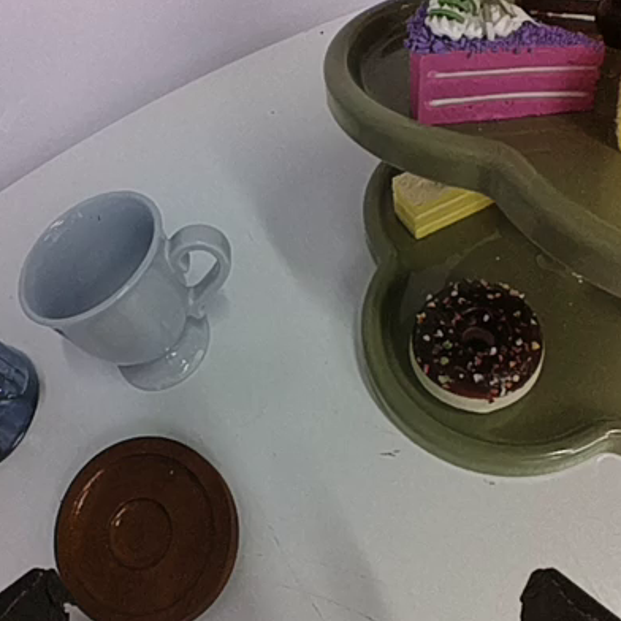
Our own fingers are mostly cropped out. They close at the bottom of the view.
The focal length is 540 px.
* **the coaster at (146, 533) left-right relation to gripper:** left
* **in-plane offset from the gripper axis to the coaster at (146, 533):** left: 8.0 centimeters; down: 12.4 centimeters
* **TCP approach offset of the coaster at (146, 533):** 13.4 centimeters
